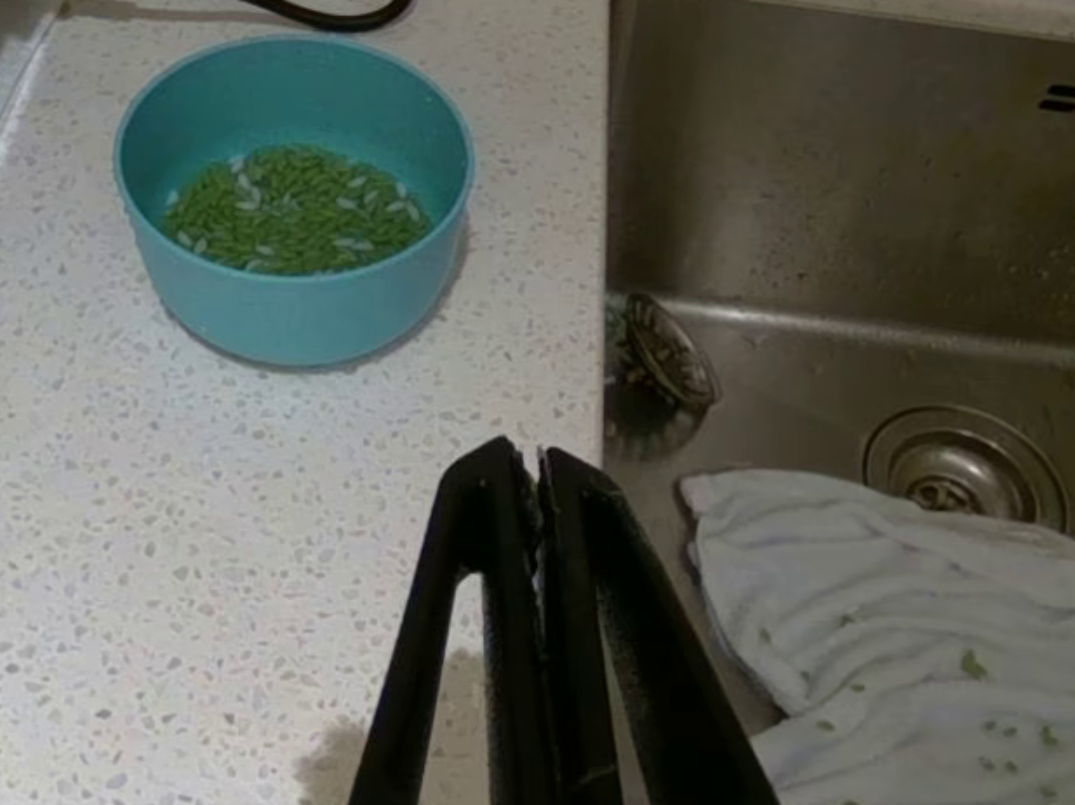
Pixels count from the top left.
Query: Quick check: width of the bowl?
(A) 165 mm (B) 106 mm (C) 258 mm
Result: B
Query: How far into the scene is the bowl, counting from the camera?
(A) 149 mm (B) 378 mm (C) 238 mm
Result: B
